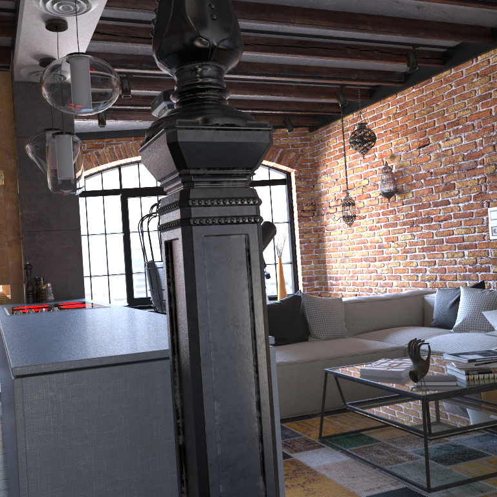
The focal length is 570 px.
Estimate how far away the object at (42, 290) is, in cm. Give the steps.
Edges: (42, 274), (43, 302)
Actual size ≈ 19.2 cm
Size in the image = √((43 - 42)² + (302 - 274)²) = 28 px
Distance = focal length · actual size / size in the image = 570 · 19.2 / 28 = 390.9 cm
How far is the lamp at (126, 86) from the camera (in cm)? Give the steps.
Edges: (124, 75), (126, 98)
Actual size ≈ 20.1 cm
Size in the image = √((126 - 124)² + (98 - 75)²) = 23 px
Distance = focal length · actual size / size in the image = 570 · 20.1 / 23 = 498.1 cm
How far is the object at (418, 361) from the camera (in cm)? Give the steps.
Edges: (414, 338), (417, 382)
Actual size ≈ 19.8 cm
Size in the image = √((417 - 414)² + (382 - 338)²) = 44 px
Distance = focal length · actual size / size in the image = 570 · 19.8 / 44 = 256.5 cm
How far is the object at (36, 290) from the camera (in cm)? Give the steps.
Edges: (36, 276), (36, 302)
Actual size ≈ 18.2 cm
Size in the image = 302 - 276 = 26 px
Distance = focal length · actual size / size in the image = 570 · 18.2 / 26 = 399.0 cm
